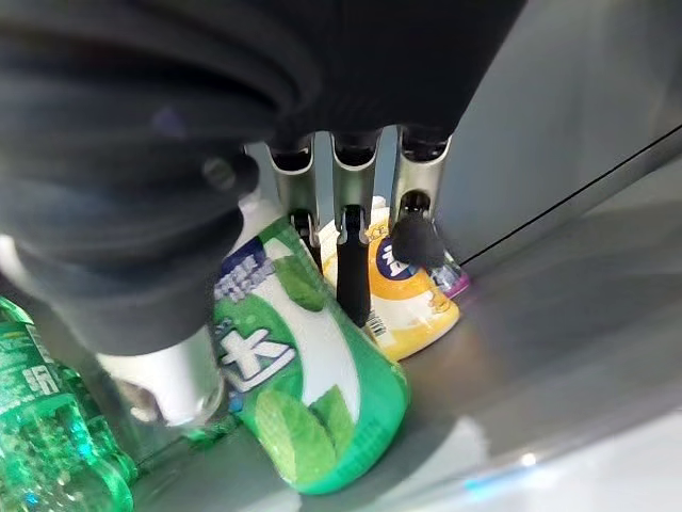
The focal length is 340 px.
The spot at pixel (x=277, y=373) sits 5 inches from the camera.
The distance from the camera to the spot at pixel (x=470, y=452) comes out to 4 inches.
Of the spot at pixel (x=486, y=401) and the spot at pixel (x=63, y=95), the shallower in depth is the spot at pixel (x=63, y=95).
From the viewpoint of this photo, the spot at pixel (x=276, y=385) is 5 inches away.
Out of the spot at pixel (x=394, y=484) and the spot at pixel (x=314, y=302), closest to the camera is the spot at pixel (x=394, y=484).
